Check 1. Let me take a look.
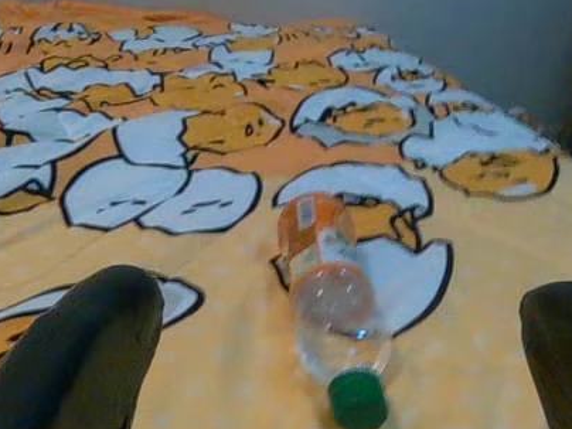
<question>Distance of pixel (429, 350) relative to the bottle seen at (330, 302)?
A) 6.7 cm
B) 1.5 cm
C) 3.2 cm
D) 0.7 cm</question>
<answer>A</answer>
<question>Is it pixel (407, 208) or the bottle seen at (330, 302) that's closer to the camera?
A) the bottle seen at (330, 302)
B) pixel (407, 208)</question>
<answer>A</answer>
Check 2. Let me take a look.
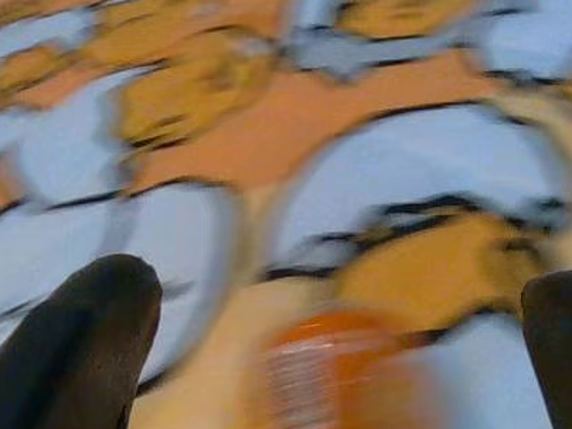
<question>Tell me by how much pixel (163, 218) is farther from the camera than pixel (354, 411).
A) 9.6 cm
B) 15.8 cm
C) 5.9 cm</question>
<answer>B</answer>
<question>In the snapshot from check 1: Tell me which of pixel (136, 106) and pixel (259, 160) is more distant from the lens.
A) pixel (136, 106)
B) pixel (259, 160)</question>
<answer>A</answer>
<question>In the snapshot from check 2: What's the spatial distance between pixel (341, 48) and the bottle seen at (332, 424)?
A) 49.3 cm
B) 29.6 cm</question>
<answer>B</answer>
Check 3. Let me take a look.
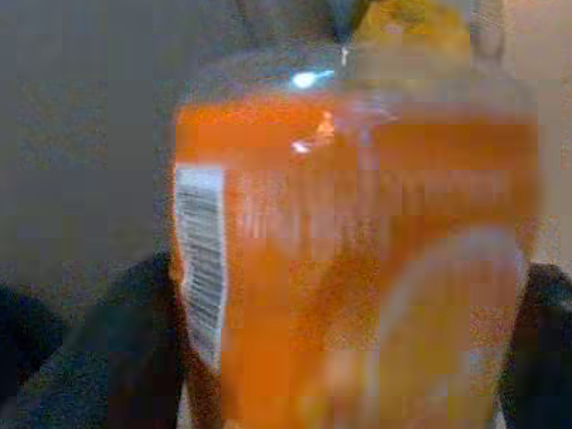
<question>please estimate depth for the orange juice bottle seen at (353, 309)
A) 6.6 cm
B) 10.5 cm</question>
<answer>A</answer>
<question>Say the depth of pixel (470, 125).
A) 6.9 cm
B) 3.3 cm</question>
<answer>A</answer>
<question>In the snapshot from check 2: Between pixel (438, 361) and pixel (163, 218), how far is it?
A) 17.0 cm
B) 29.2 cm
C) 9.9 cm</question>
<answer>A</answer>
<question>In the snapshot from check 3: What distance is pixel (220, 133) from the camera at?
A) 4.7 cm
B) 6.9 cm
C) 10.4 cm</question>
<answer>B</answer>
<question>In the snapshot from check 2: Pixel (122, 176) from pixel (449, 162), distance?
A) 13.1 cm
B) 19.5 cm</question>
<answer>B</answer>
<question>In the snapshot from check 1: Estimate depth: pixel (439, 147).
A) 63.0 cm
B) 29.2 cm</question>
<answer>A</answer>
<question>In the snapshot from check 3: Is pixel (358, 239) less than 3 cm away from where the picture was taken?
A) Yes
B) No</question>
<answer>B</answer>
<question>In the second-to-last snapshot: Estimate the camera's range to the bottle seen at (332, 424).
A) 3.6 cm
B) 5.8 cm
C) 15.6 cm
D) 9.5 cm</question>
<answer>C</answer>
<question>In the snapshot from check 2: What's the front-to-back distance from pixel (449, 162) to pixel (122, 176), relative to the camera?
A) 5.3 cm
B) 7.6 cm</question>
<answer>B</answer>
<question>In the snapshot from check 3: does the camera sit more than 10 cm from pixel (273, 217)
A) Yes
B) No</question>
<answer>B</answer>
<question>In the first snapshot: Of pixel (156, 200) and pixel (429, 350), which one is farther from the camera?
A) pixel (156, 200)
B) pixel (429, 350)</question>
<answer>A</answer>
